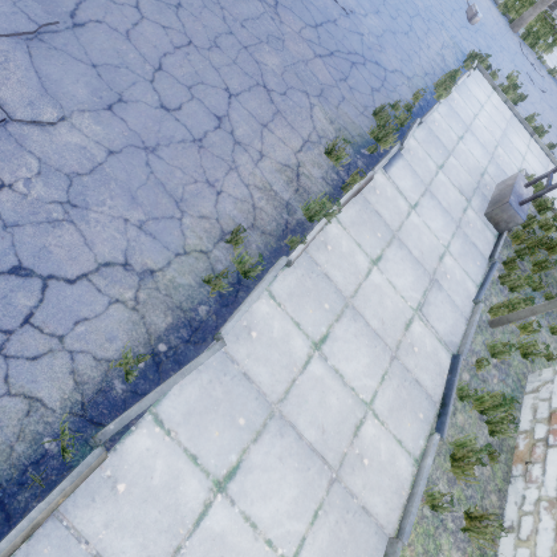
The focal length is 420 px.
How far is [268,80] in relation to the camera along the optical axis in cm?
697

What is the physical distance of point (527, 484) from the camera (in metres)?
6.26

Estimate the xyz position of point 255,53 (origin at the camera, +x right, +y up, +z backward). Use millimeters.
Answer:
(-404, 3839, -7048)

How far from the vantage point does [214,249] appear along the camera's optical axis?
500 cm

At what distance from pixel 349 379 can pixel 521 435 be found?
140 inches

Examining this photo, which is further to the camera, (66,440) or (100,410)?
(100,410)

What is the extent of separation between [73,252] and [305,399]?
296 centimetres

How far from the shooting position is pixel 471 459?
578 centimetres

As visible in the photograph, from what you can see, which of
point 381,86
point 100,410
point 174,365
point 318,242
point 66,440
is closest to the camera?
point 66,440

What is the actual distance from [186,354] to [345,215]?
3.60m

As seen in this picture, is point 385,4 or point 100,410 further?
point 385,4

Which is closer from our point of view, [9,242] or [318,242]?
[9,242]

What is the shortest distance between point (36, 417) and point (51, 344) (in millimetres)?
596

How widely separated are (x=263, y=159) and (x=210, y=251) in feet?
6.29

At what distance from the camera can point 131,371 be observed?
3724mm

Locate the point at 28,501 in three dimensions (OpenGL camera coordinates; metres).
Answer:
(-1.86, -1.65, -3.16)

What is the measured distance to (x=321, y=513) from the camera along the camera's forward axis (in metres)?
4.53

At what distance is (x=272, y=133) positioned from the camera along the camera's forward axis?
21.3 feet

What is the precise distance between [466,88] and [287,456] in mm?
12211

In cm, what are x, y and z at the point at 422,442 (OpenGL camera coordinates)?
(189, -215, -578)

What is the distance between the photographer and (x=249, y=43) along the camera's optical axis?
23.2ft

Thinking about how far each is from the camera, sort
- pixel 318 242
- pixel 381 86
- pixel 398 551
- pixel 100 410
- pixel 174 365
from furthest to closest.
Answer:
pixel 381 86 → pixel 318 242 → pixel 398 551 → pixel 174 365 → pixel 100 410

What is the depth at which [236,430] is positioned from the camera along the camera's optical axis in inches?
170
